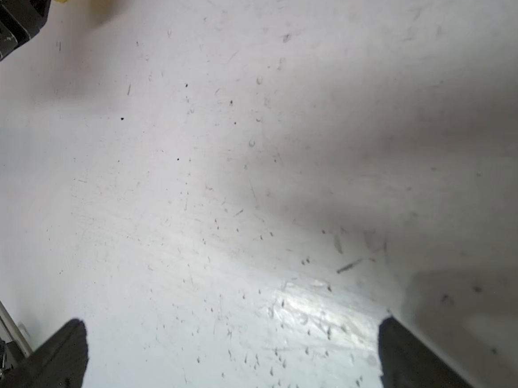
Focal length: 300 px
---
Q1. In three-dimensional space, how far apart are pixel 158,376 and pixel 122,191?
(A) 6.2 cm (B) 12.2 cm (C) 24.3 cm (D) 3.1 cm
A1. B

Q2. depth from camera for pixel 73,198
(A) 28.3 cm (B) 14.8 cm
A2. A

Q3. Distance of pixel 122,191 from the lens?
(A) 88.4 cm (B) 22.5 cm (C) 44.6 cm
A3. B

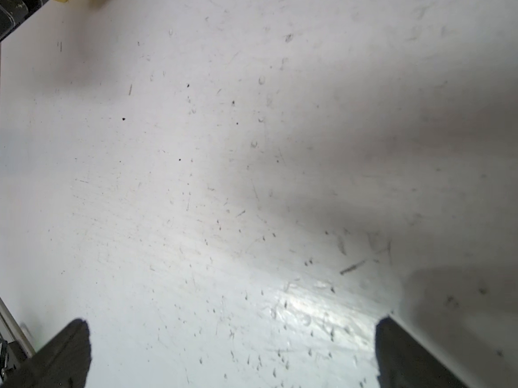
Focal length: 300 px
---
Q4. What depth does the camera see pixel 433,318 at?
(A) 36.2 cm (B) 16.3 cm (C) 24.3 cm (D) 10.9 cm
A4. D

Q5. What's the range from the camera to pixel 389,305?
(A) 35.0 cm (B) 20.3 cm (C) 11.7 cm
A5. C

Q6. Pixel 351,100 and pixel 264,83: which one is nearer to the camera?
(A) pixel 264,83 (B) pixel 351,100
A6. B

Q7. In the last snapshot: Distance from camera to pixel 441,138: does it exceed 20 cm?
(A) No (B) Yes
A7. A

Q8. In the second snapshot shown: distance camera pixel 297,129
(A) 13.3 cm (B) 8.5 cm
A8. A

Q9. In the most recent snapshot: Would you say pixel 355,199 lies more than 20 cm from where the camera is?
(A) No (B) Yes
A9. A

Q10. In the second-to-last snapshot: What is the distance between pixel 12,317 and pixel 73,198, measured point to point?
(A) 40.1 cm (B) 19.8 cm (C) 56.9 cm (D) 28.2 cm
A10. D

